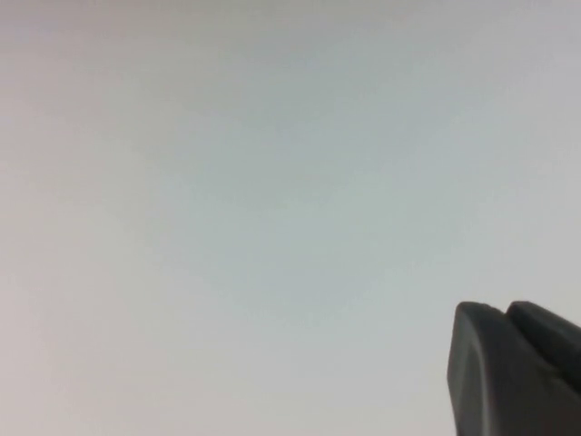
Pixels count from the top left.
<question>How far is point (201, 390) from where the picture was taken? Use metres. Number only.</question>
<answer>0.398</answer>
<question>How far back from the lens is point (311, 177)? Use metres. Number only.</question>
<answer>0.391</answer>
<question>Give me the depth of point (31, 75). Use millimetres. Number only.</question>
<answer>390</answer>
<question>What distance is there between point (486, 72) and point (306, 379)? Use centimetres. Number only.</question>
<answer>25.2</answer>
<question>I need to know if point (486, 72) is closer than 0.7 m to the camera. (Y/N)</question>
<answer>Y</answer>
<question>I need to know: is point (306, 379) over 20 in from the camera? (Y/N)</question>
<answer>N</answer>
